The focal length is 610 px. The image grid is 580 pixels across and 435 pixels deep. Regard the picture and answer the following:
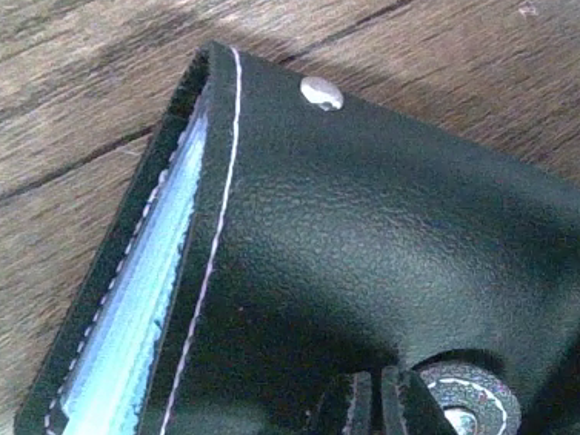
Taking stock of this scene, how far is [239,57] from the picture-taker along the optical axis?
0.271 ft

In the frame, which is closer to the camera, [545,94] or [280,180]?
[280,180]

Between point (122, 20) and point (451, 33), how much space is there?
53mm

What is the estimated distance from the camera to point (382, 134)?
87 millimetres

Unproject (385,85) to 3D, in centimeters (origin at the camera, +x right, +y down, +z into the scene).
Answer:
(1.6, -2.2, 10.0)

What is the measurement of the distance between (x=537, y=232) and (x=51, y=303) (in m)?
0.08

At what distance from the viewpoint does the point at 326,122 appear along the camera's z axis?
8.3 cm

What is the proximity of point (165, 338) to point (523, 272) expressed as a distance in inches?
2.25

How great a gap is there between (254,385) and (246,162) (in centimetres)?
3.2

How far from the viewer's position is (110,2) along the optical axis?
8.7 cm

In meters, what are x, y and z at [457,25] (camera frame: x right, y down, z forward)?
(0.029, -0.033, 0.100)

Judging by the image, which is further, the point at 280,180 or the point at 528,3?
the point at 528,3

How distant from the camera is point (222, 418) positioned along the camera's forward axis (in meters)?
0.09

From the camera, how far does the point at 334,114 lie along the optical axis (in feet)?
0.28

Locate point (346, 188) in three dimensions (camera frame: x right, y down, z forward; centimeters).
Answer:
(0.8, -0.4, 8.3)

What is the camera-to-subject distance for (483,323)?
3.75 inches

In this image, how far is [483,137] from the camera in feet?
0.35

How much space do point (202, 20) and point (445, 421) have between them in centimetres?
6.5

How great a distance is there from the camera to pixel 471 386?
0.10 meters

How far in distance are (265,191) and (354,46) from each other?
0.03 metres
